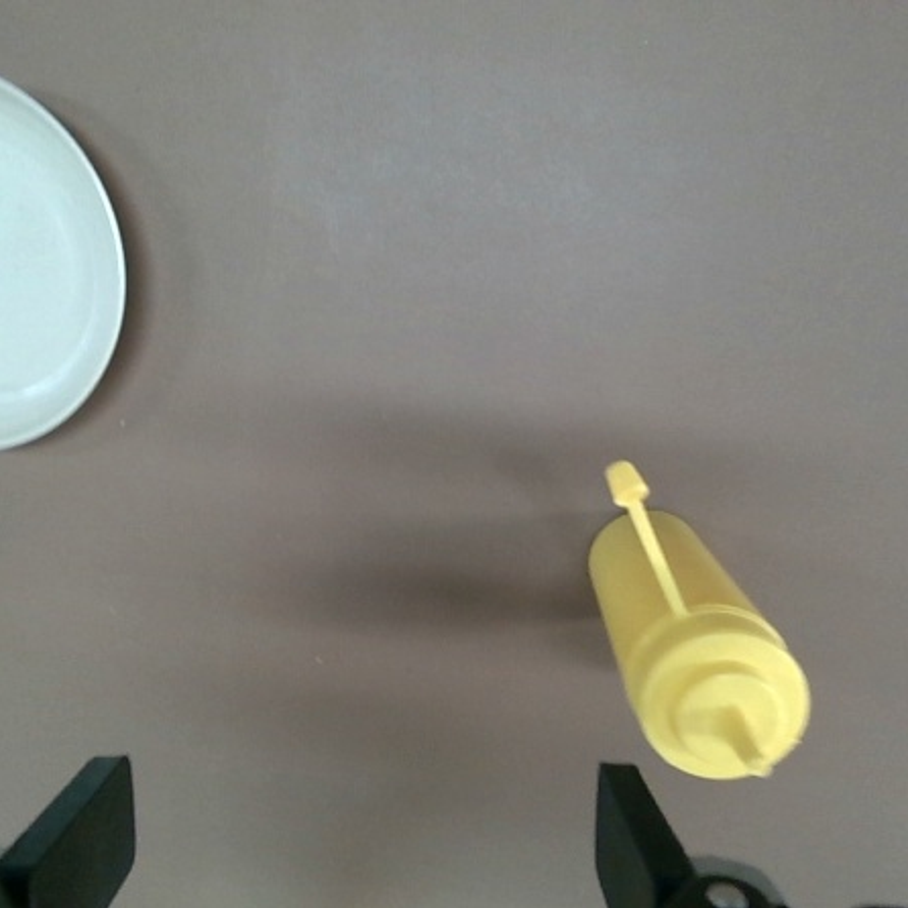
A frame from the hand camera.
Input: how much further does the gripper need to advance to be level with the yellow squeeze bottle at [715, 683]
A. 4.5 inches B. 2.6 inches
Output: A
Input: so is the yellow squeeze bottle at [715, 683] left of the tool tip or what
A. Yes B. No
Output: B
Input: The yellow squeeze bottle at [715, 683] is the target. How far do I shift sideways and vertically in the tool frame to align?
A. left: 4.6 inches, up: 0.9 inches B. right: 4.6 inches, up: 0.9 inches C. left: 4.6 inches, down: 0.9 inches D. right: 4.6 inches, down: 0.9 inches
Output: D
